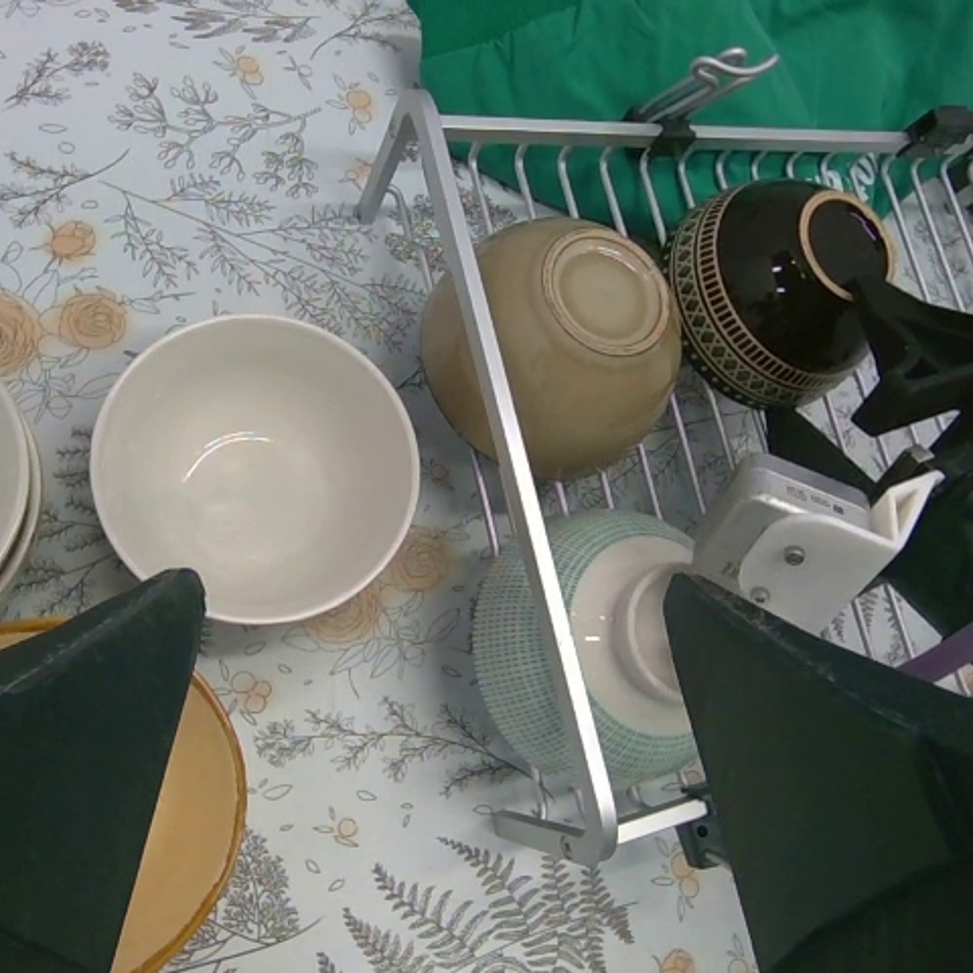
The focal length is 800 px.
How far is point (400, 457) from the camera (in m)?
0.304
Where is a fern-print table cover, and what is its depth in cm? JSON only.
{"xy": [76, 181], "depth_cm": 35.6}
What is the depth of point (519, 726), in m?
0.300
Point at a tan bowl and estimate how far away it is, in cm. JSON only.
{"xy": [197, 830], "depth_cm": 24.8}
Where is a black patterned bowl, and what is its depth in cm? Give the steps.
Position in the image: (765, 262)
Endpoints: (761, 183), (812, 400)
Span in the image = √((812 - 761)² + (400 - 183)²) = 223 px
Physical span ≈ 10.0 cm
Distance from the camera = focal length × physical span / span in the image = 800 × 10.0 / 223 = 35.9 cm
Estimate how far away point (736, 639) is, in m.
0.116
